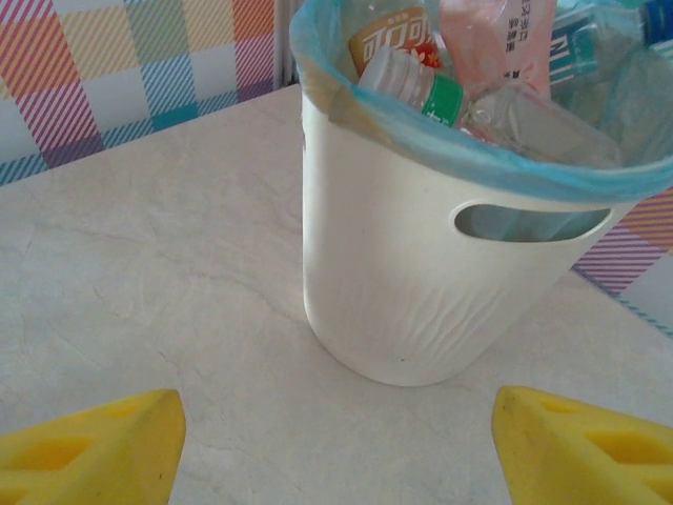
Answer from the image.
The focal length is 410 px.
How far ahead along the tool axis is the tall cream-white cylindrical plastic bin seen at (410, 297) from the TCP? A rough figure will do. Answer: Approx. 18 centimeters.
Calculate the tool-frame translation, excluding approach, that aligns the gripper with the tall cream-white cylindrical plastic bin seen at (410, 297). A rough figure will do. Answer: Right by 5 centimeters, down by 8 centimeters.
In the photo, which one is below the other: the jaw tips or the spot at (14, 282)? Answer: The jaw tips.
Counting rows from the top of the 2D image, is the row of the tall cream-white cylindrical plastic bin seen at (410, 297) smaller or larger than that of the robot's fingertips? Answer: Smaller.
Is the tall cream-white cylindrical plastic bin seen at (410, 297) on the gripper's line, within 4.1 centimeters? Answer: No.
